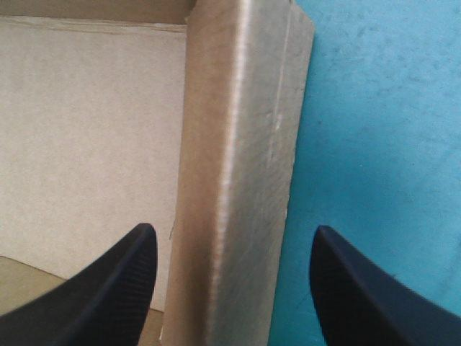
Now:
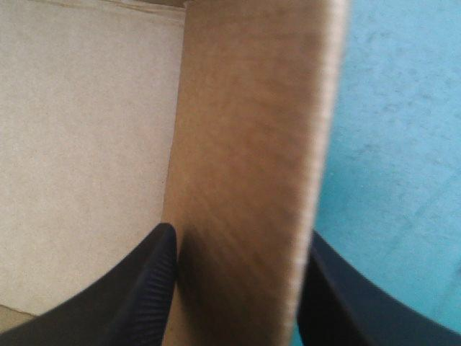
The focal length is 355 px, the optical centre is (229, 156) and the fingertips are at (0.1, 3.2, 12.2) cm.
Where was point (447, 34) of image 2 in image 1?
[431, 22]
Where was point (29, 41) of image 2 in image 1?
[89, 64]
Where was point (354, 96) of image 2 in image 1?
[349, 85]
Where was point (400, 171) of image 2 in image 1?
[395, 150]
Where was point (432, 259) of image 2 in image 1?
[434, 233]
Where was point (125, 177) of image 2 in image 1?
[161, 169]
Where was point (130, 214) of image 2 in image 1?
[165, 200]
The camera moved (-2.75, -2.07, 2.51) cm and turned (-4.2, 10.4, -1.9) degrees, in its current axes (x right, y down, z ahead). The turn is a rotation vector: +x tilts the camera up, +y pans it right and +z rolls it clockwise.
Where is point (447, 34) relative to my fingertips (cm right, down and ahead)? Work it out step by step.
Match in image 1: (431, 22)
Lens distortion: small
Corrected for the turn = (431, 22) rotated by (4.2, -10.4, 1.9) degrees = (362, 9)
Shift in x = 362 - 447 = -85 px
Pixels from centre = 362 - 229 = 133 px
Depth = (focal length · move right - pixels from centre · move ahead) / shift = (355 · (-2.75) - 133 · 2.51) / (-85) = (-976.25 - 333.83) / (-85) = -1310.08 / (-85) = 15.4 cm
Right of the camera = (x - centre x) · depth / focal length = (447 - 229) · 15.4 / 355 = 9.5 cm
Down from the camera = (y - centre y) · depth / focal length = (34 - 156) · 15.4 / 355 = -5.3 cm
From the fingertips = (right, down, depth) - fingertips = (9.5, -5.3, 15.4) - (0.1, 3.2, 12.2) = (9.4, -8.5, 3.2) cm
Would closing now pinch that exact spot? no
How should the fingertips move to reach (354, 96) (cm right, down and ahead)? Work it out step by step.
Match in image 1: (349, 85)
Lens distortion: small
Corrected for the turn = (349, 85) rotated by (4.2, -10.4, 1.9) degrees = (285, 64)
Shift in x = 285 - 354 = -69 px
Pixels from centre = 285 - 229 = 56 px
Depth = (focal length · move right - pixels from centre · move ahead) / shift = (355 · (-2.75) - 56 · 2.51) / (-69) = (-976.25 - 140.56) / (-69) = -1116.81 / (-69) = 16.2 cm
Right of the camera = (x - centre x) · depth / focal length = (354 - 229) · 16.2 / 355 = 5.7 cm
Down from the camera = (y - centre y) · depth / focal length = (96 - 156) · 16.2 / 355 = -2.7 cm
From the fingertips = (right, down, depth) - fingertips = (5.7, -2.7, 16.2) - (0.1, 3.2, 12.2) = (5.6, -5.9, 4.0) cm
Would closing now pinch that exact spot? no
